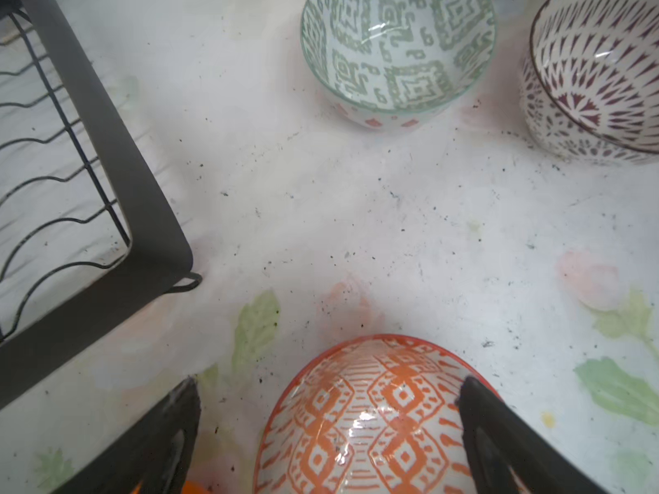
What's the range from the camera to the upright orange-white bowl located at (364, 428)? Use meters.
Around 0.168 m.
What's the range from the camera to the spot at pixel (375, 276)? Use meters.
Around 0.191 m.
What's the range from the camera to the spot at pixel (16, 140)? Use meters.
Around 0.203 m.
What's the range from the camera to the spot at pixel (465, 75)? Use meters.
Around 0.185 m.
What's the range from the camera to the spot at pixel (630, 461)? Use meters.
Around 0.160 m.
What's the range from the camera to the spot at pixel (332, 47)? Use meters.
Around 0.198 m.
